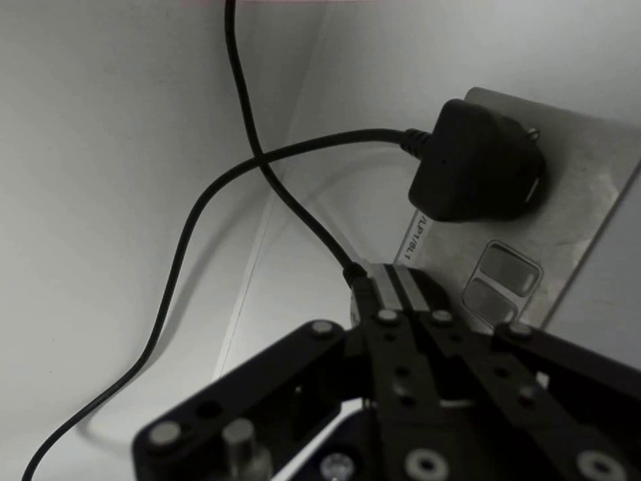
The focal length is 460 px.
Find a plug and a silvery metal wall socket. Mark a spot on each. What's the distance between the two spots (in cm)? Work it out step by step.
Plug: pixel (479, 181), depth ≈ 17.9 cm
Silvery metal wall socket: pixel (506, 264), depth ≈ 18.7 cm
Gap in the image plane ≈ 3.6 cm
Depth gap = 18.7 - 17.9 = 0.8 cm
Straight-line distance = √(gap in the image plane² + depth gap²) = √(3.6² + 0.8²) = 3.7 cm
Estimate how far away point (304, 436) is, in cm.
11.2
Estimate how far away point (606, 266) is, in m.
0.155
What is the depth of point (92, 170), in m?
0.320
